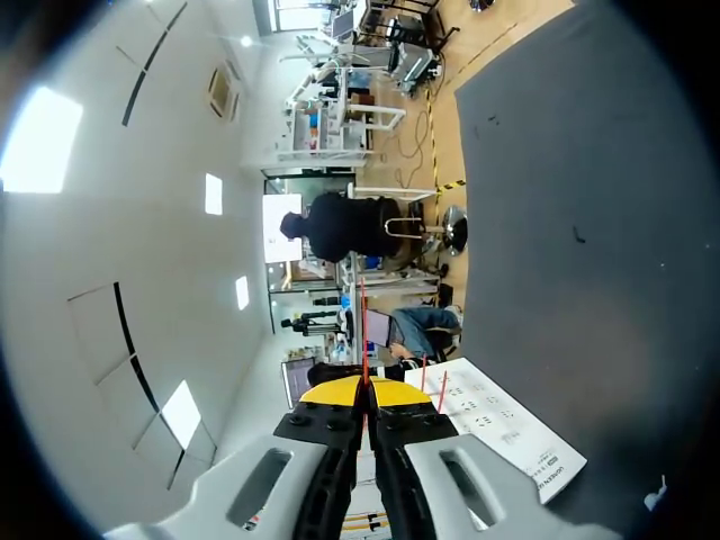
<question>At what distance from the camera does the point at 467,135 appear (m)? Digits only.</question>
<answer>0.30</answer>
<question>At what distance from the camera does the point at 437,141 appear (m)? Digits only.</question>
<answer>1.73</answer>
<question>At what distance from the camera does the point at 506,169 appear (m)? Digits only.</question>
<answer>0.24</answer>
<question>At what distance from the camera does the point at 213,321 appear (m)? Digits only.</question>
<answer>2.95</answer>
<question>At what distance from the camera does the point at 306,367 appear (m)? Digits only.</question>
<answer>2.31</answer>
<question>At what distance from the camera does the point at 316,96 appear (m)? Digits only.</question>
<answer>3.65</answer>
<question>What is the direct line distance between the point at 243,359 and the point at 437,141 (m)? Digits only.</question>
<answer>4.67</answer>
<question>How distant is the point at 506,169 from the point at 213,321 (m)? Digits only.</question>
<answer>3.73</answer>
